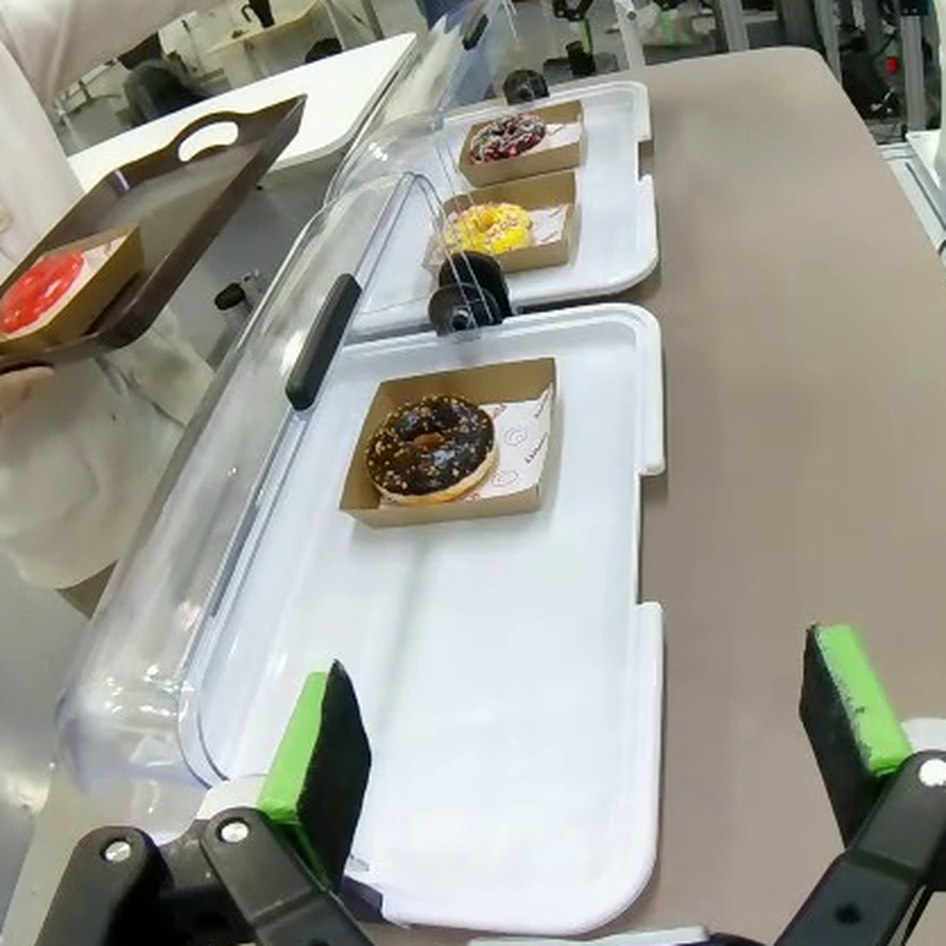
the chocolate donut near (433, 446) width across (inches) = 3.6
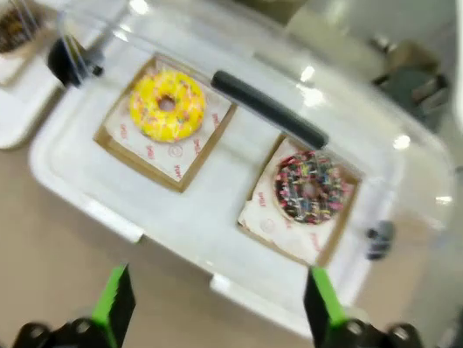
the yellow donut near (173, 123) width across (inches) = 3.7
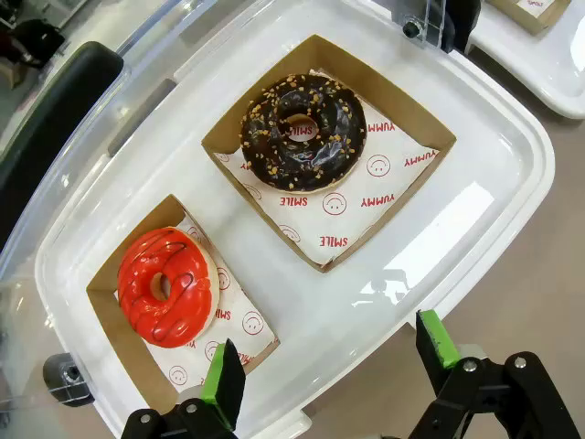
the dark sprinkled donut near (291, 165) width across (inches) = 3.5
